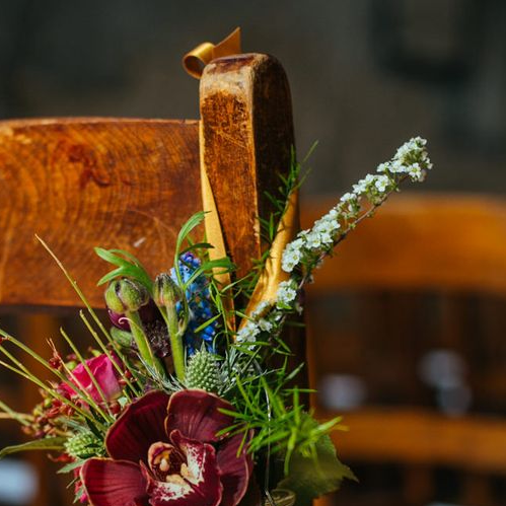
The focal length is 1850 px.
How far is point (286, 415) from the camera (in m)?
0.680
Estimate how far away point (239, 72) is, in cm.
73.8
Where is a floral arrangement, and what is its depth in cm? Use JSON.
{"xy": [193, 393], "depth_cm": 68.5}
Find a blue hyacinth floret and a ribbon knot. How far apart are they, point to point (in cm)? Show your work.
Blue hyacinth floret: at (197, 307), depth ≈ 72.9 cm
Ribbon knot: at (211, 53), depth ≈ 78.0 cm
Difference across the image ≈ 10.9 cm
Depth difference = 78.0 - 72.9 = 5.1 cm
Total distance = √(difference across the image² + depth difference²) = √(10.9² + 5.1²) = 12.0 cm
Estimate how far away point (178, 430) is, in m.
0.694
